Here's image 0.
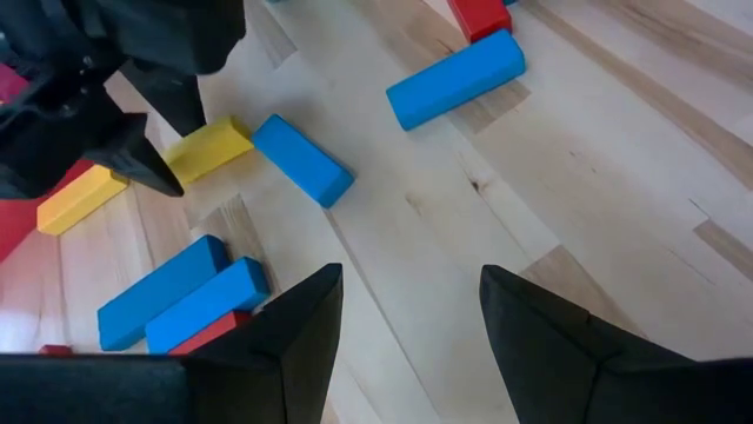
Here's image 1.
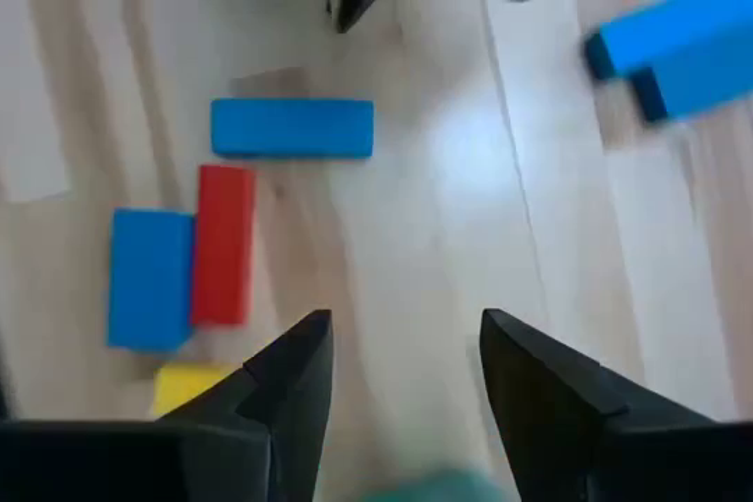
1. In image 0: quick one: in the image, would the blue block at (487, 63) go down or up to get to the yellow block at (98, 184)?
down
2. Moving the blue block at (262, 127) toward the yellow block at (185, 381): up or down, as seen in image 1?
down
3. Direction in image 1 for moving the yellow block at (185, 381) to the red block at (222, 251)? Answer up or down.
up
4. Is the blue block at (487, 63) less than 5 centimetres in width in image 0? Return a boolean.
true
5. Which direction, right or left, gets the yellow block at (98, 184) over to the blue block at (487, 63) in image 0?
right
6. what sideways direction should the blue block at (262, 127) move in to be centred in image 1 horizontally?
right
